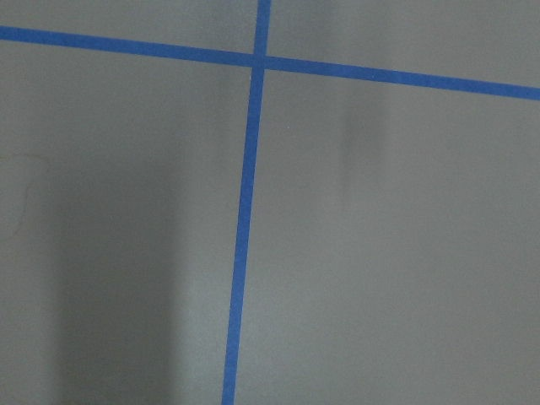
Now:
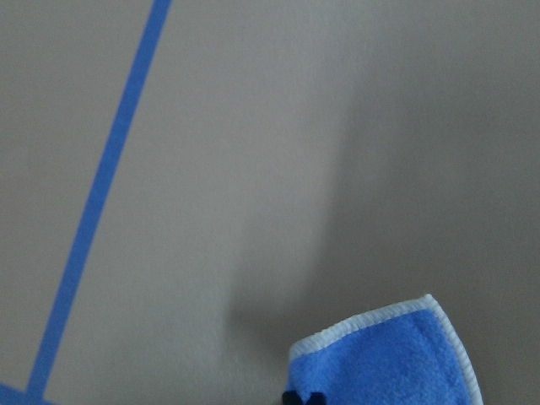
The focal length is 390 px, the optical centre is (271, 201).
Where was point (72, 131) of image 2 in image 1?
[200, 378]
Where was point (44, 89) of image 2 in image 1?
[172, 354]
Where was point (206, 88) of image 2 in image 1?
[283, 333]
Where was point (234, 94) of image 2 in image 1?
[302, 333]
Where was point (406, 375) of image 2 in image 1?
out of view
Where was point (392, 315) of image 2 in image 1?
out of view
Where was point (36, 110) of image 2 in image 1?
[171, 370]
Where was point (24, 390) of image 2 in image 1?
out of view
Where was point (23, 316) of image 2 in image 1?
out of view
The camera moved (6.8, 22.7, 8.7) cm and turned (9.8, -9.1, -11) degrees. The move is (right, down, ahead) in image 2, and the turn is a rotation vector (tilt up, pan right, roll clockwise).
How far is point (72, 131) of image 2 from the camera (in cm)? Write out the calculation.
Same point in image 1: (200, 378)
Lens distortion: small
Corrected for the turn = (200, 378) rotated by (-9.8, 9.1, 11) degrees = (217, 447)
Disparity in y = 447 - 131 = 316 px
Pixels from centre = 447 - 201 = 246 px
Depth = (focal length × move down - pixels from centre × move ahead) / disparity = (390 × 22.7 - 246 × 8.7) / 316 = (8853 - 2140.2) / 316 = 6712.8 / 316 = 21.2 cm
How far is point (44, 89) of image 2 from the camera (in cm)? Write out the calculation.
Same point in image 1: (172, 354)
Lens distortion: small
Corrected for the turn = (172, 354) rotated by (-9.8, 9.1, 11) degrees = (195, 412)
Disparity in y = 412 - 89 = 323 px
Pixels from centre = 412 - 201 = 211 px
Depth = (focal length × move down - pixels from centre × move ahead) / disparity = (390 × 22.7 - 211 × 8.7) / 323 = (8853 - 1835.7) / 323 = 7017.3 / 323 = 21.7 cm
